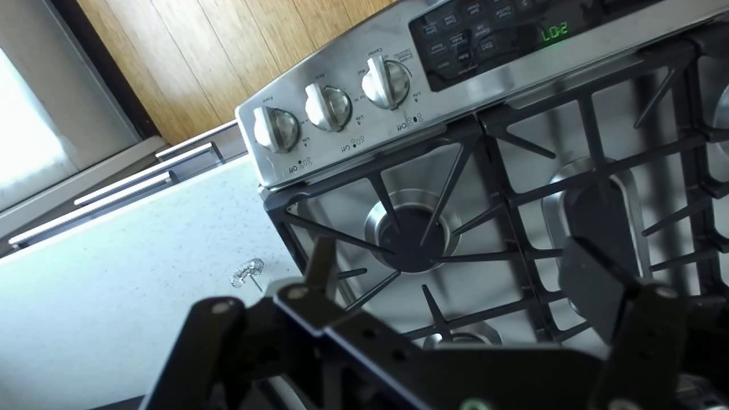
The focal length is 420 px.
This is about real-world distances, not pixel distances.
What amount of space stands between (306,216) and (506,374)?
45.3 cm

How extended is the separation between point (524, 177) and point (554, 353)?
0.431 metres

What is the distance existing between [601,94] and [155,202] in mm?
563

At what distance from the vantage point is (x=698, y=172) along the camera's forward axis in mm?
480

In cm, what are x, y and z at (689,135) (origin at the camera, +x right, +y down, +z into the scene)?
(35.2, -7.8, 45.7)

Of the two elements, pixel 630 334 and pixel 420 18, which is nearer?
pixel 630 334

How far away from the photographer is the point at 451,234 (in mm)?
534

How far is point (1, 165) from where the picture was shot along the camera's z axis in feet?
3.292

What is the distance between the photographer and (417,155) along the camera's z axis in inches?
18.70

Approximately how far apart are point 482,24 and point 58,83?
4.293 ft

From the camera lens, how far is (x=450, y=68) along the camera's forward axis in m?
0.459

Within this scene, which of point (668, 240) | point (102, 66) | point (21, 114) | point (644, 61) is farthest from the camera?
point (102, 66)

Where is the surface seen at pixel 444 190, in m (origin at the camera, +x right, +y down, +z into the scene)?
(0.093, -0.020, 0.502)

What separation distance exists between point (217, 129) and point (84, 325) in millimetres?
522

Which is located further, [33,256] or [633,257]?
[33,256]

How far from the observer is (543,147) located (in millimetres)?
480

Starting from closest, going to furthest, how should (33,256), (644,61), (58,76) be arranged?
1. (644,61)
2. (33,256)
3. (58,76)

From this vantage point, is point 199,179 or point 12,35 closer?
point 199,179

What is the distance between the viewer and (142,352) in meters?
0.689

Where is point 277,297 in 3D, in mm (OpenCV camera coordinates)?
(-25, 25, 115)

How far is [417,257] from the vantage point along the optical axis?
54.9 cm

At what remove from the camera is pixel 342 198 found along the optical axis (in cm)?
52.2

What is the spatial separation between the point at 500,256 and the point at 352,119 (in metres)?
0.252
